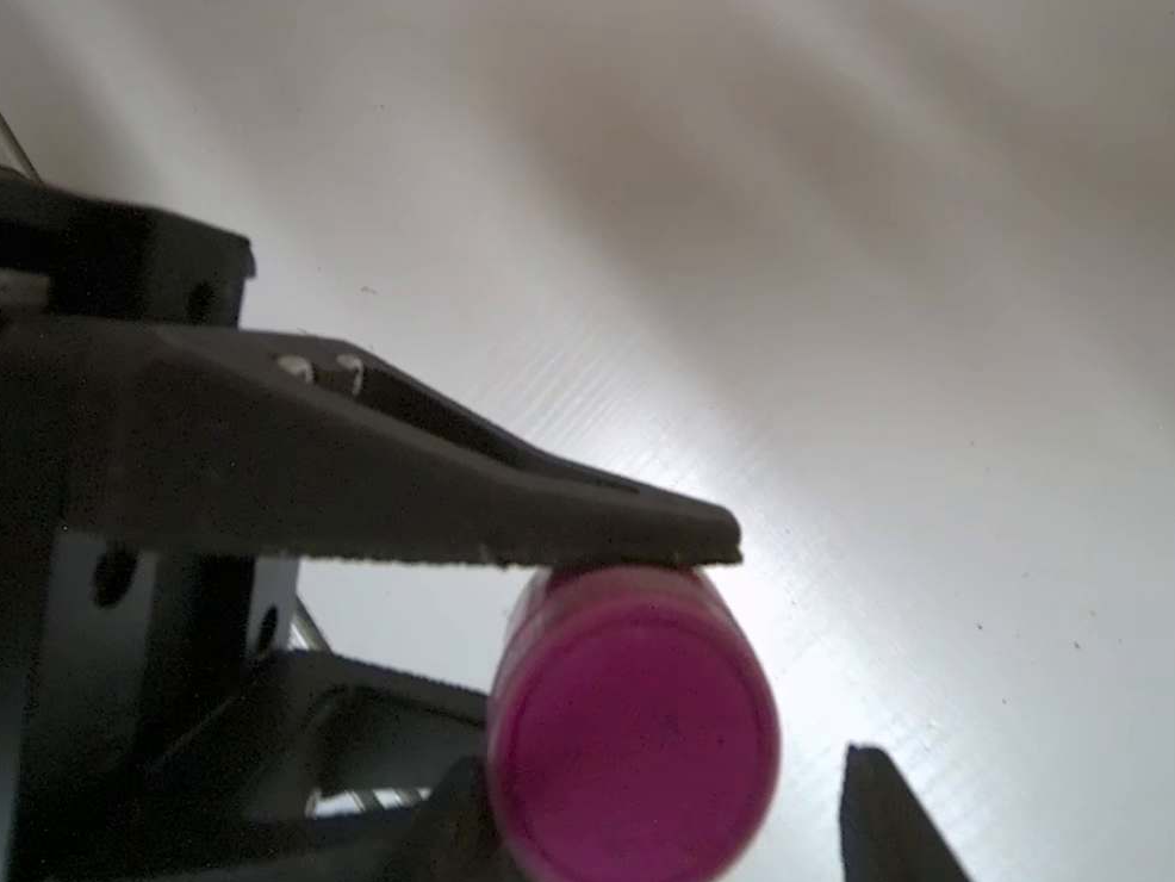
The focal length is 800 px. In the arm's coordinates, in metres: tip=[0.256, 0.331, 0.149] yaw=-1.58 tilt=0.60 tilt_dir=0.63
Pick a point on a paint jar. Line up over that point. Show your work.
Paint jar: at (635, 737)
Where the gripper would land: (650, 810)
Gap right in the image: about 0.000 m
Gap up in the image: about 0.010 m
Image right, in the arm's axes = (cos(yaw), sin(yaw)) = (cos(-1.58), sin(-1.58)) = (-0.009, -1.000)
Image up, in the arm's axes = (-sin(yaw), cos(yaw)) = (1.000, -0.009)
Move = gap right * image right + gap up * image up = 0.000 * (-0.009, -1.000) + 0.010 * (1.000, -0.009) = (0.010, 0.000) m
Target = tip + move = (0.256, 0.331) + (0.010, 0.000) = (0.266, 0.331) m
Distance to move = sqrt(0.010^2 + 0.000^2) = 0.010 m
Lined up to begin with (within 0.02 m)? 0.010 < 0.02, so yes
